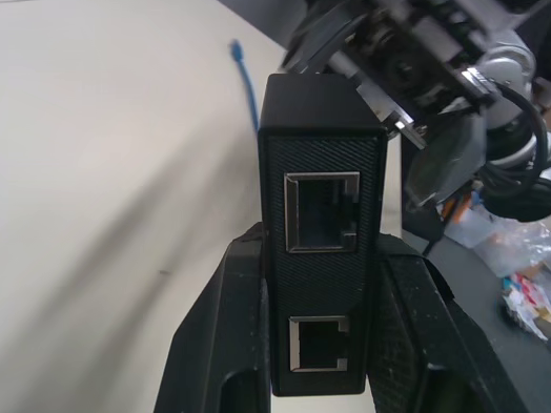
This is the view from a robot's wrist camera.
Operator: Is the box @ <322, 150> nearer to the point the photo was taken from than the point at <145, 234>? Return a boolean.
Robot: true
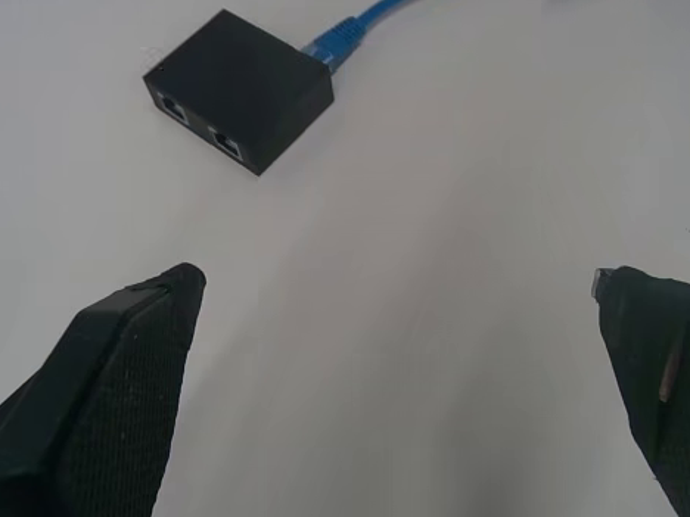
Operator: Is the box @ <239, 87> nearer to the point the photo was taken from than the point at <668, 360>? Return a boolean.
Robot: false
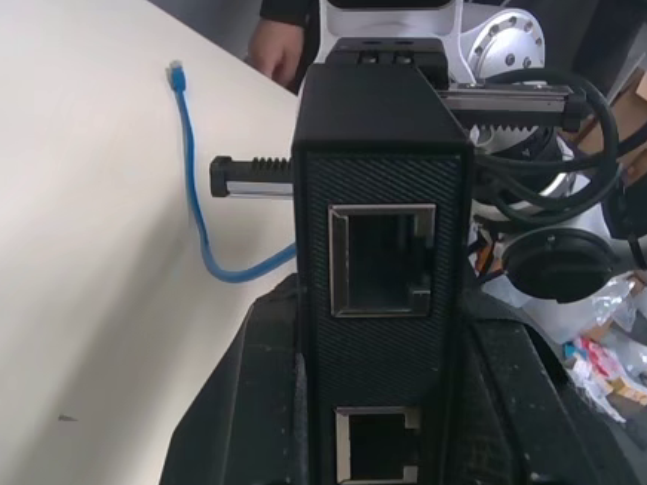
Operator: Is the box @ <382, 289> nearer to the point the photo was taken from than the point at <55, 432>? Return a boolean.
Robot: true
